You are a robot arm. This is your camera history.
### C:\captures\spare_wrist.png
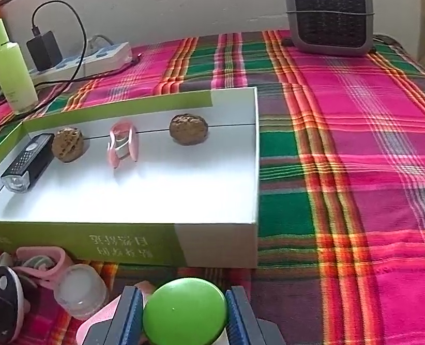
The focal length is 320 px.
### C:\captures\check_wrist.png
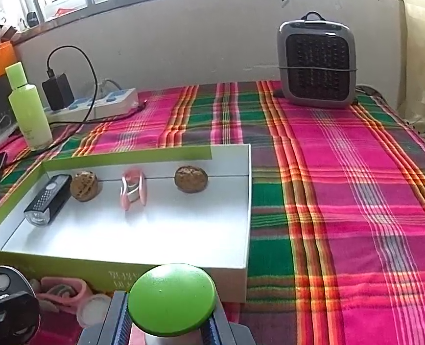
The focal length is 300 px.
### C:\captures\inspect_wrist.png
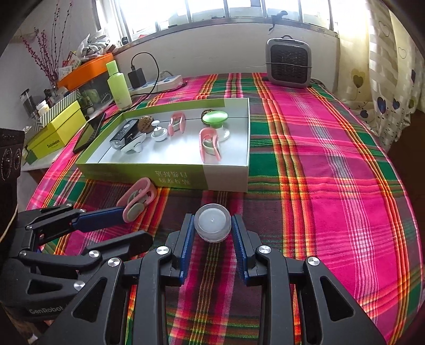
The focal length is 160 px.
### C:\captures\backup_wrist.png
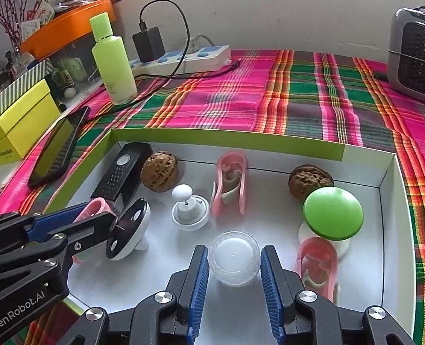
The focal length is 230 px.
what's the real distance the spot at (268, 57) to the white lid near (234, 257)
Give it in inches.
Approximately 14.6 in.
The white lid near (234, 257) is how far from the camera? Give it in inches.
Approximately 4.4 in.
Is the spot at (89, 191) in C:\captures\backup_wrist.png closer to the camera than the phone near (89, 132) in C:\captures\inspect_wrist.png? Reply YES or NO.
YES.
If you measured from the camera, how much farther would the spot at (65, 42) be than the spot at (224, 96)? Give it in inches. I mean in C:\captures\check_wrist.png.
Approximately 4.5 in.
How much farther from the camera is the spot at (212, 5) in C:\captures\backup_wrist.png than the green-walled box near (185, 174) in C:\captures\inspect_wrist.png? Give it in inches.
11.5 in.
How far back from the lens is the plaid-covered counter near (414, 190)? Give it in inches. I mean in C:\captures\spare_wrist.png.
Approximately 7.3 in.
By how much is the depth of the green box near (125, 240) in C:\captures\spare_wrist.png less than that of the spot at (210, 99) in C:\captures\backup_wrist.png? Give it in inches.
4.6 in.
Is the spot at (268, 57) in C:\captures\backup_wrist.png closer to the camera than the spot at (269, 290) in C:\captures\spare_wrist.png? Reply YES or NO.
NO.
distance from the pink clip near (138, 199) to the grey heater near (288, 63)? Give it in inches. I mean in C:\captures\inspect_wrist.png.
Approximately 16.4 in.
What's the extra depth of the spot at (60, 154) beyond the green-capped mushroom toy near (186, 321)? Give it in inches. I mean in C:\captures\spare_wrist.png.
Approximately 6.4 in.
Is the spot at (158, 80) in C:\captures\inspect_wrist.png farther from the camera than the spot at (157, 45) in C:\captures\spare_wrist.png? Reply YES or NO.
NO.
